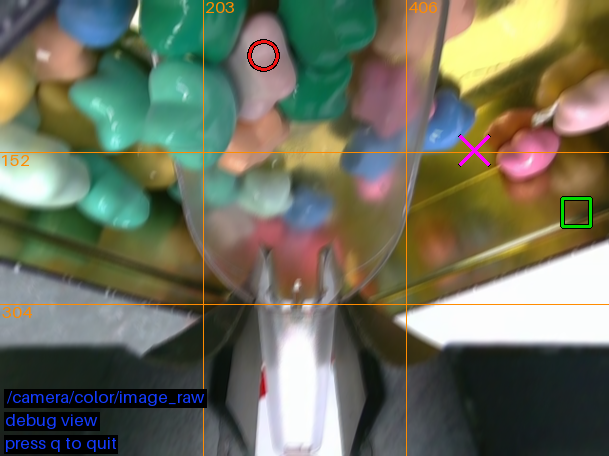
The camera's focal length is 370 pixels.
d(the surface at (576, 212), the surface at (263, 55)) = 0.143 meters.
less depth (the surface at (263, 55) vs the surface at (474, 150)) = The surface at (263, 55).
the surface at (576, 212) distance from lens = 0.150 meters.
